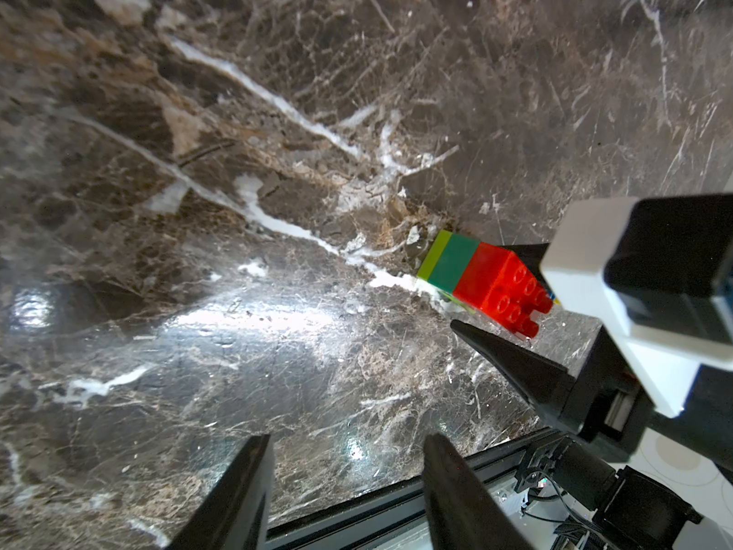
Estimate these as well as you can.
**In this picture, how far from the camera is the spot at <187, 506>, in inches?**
~6.0 in

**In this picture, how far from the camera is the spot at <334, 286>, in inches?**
~6.4 in

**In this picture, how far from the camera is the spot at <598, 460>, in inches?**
~17.6 in

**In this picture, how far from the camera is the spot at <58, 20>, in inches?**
~3.1 in

